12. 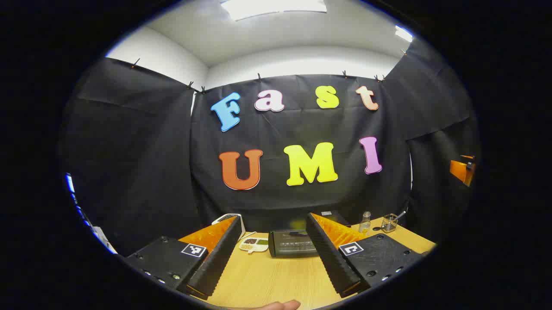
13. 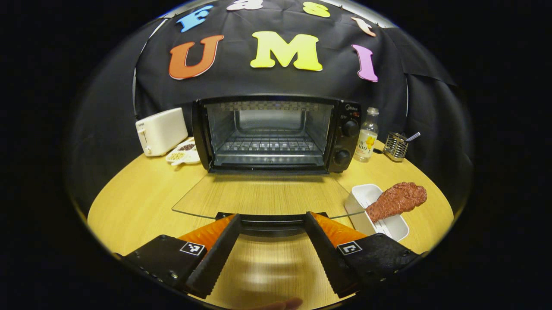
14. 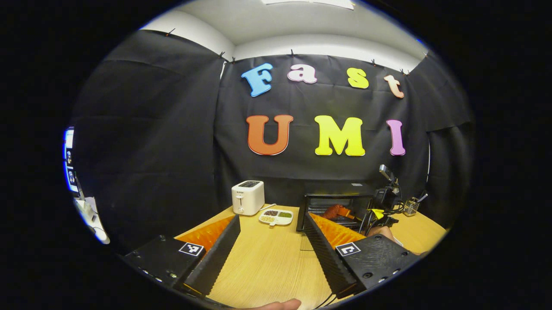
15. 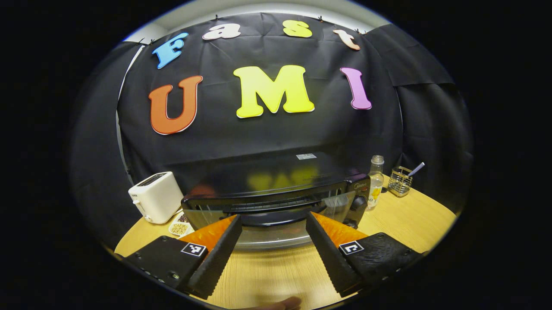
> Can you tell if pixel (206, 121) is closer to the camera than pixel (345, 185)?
No
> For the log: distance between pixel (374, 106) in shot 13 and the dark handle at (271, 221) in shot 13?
810mm
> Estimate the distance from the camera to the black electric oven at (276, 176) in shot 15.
243mm
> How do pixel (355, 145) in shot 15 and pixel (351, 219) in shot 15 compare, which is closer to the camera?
Pixel (351, 219) in shot 15
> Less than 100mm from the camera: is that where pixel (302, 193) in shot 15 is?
No
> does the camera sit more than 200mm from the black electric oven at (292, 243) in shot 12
Yes
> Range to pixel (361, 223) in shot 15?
273mm
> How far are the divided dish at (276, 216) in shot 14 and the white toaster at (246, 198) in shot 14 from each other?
167mm
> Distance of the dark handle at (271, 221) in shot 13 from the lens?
143mm
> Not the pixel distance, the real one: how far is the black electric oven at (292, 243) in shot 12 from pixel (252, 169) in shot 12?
571mm
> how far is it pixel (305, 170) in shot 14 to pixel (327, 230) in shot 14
722mm
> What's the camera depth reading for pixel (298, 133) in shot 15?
549mm
